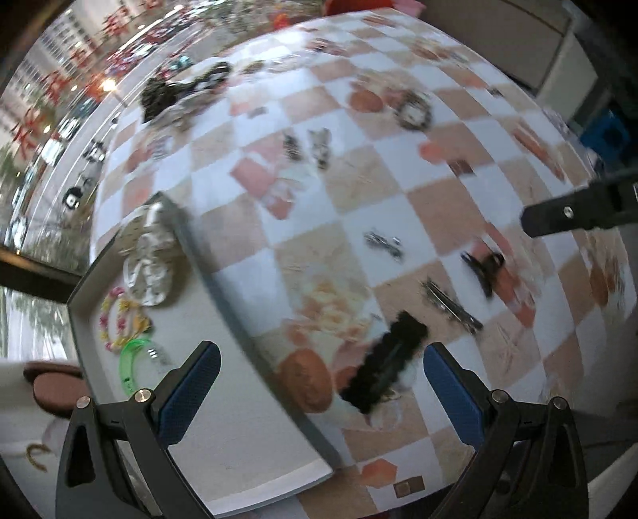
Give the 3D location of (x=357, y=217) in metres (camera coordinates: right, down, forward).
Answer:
(0.031, -0.047, 0.205)

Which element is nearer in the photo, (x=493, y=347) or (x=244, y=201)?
(x=493, y=347)

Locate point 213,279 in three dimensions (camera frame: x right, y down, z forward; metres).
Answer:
(-0.098, 0.006, 0.208)

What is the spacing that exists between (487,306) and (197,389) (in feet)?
0.69

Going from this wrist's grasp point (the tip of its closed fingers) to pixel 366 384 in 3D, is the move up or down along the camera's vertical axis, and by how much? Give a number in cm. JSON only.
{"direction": "down", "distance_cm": 5.0}

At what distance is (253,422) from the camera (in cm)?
17.0

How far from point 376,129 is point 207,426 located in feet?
1.10

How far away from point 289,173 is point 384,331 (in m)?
0.17

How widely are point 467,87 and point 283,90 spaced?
26.6 centimetres

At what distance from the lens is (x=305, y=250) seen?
0.20 m

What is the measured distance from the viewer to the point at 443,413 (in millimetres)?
157

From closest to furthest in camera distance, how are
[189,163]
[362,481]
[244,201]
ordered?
[362,481]
[244,201]
[189,163]

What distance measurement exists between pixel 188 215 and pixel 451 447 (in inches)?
13.26

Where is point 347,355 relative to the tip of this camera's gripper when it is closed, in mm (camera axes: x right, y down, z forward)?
(20, 28, 49)

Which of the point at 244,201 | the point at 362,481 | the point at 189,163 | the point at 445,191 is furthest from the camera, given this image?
the point at 189,163

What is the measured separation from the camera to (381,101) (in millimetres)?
238

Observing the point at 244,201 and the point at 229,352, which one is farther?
the point at 244,201

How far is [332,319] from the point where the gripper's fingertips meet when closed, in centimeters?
5.8

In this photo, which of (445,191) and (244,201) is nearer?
(445,191)

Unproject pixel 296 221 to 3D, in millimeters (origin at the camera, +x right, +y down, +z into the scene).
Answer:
(-22, -44, 212)

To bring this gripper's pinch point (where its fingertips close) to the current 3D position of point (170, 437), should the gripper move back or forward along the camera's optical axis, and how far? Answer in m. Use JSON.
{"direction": "back", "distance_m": 0.075}

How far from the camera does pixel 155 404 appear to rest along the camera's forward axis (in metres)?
0.06

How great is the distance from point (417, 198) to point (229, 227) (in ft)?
0.58

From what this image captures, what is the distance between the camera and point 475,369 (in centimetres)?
16.2

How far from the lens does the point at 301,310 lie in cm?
19.3

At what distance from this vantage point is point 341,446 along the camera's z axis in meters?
0.16

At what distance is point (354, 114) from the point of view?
0.775ft
